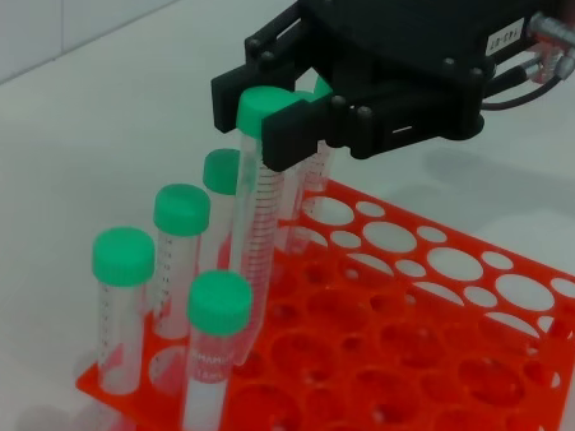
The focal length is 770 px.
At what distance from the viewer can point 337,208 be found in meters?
0.505

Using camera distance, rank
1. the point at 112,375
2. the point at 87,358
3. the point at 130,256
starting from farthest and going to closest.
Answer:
1. the point at 87,358
2. the point at 112,375
3. the point at 130,256

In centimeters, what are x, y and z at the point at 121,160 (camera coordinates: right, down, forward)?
(-11.2, -3.8, 52.3)

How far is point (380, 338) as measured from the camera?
13.94 inches

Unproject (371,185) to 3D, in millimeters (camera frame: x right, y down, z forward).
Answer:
(60, -22, 558)

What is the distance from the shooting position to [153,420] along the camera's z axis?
0.280 metres

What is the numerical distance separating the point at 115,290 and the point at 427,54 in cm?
13.6

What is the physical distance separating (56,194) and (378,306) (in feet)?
0.719

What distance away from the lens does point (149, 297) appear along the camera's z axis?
31.4 cm

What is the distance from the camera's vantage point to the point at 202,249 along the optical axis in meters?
0.328

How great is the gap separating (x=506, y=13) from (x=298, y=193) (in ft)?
0.468

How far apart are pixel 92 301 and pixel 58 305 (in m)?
0.017

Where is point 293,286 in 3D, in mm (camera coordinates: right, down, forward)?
(3, 34, 373)

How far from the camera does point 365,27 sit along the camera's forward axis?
0.288m

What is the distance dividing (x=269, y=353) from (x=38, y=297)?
0.144 meters

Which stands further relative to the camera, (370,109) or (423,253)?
(423,253)

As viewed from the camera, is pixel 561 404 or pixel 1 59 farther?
pixel 1 59

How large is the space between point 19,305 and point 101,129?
0.192 m

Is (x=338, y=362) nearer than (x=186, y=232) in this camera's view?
No

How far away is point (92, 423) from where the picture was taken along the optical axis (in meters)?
0.341

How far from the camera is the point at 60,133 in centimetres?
53.6

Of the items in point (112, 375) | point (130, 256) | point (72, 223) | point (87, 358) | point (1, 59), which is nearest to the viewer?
point (130, 256)

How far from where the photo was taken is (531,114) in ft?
2.345
